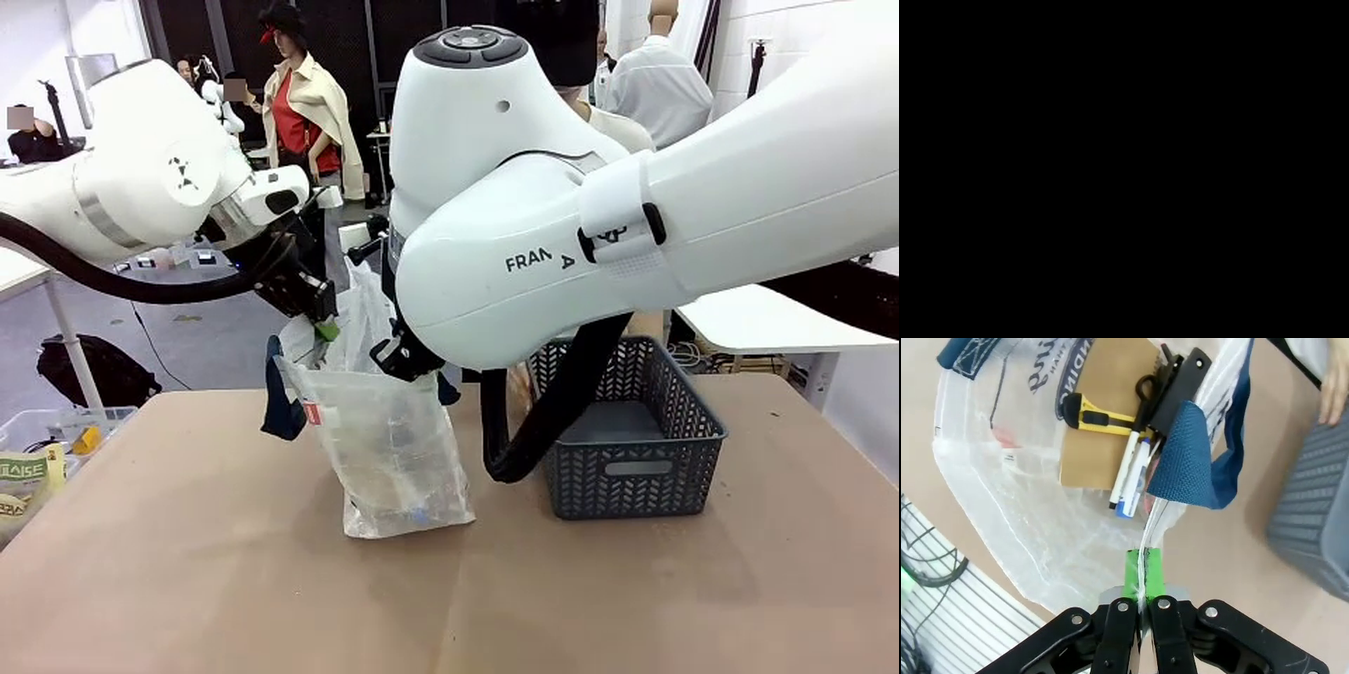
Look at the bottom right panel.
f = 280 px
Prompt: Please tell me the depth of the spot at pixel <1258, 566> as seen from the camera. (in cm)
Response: Roughly 40.4 cm from the viewpoint.

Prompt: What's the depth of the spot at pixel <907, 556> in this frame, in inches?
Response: That's 19.6 in.

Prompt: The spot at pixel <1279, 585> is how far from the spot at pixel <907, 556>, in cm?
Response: I get 75.0 cm.

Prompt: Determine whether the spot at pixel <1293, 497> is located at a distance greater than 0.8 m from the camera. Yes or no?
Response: No.

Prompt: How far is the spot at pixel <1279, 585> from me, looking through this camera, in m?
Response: 0.408 m from the camera.

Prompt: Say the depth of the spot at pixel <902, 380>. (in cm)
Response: About 36.3 cm from the camera.

